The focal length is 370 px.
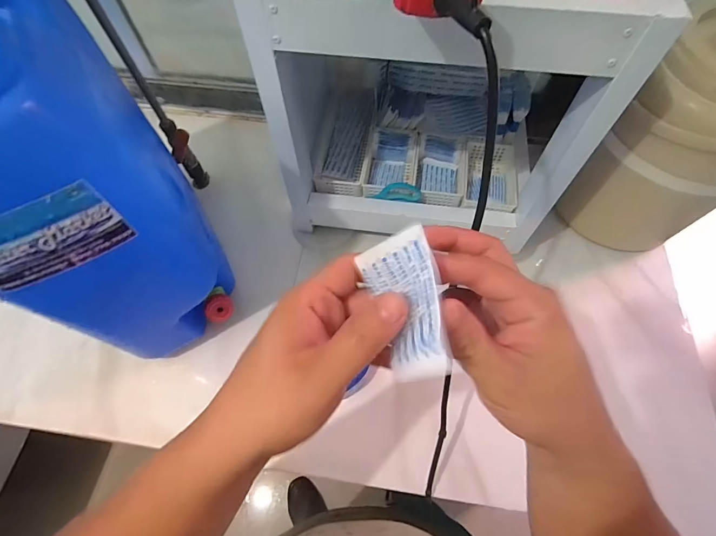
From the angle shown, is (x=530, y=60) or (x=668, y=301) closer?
(x=530, y=60)

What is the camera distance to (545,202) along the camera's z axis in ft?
1.508

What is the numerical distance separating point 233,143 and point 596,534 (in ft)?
2.533

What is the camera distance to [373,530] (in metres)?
0.386

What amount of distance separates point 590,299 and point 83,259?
64.5cm

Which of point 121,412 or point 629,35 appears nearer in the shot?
point 629,35

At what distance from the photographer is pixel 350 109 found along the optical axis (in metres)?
0.659

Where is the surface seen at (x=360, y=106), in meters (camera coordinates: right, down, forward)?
(0.005, -0.292, 0.661)

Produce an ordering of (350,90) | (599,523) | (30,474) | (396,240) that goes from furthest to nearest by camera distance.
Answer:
(30,474)
(350,90)
(599,523)
(396,240)

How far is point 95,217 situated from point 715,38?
66.8 cm

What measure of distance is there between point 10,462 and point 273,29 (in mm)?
1156

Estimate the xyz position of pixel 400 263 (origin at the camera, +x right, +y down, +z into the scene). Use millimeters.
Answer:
(25, -2, 212)

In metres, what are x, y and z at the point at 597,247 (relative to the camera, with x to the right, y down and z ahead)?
(0.385, -0.034, 0.588)

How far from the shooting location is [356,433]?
48.4cm

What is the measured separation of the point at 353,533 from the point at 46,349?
0.506 metres

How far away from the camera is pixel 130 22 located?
2.034 feet

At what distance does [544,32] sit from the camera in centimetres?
29.7

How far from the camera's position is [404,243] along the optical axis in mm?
208

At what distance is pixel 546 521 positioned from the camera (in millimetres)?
259

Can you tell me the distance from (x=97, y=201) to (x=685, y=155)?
623 millimetres

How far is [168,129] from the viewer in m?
0.567

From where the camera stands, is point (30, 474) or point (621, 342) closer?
point (621, 342)

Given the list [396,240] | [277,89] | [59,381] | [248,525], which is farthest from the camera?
[248,525]
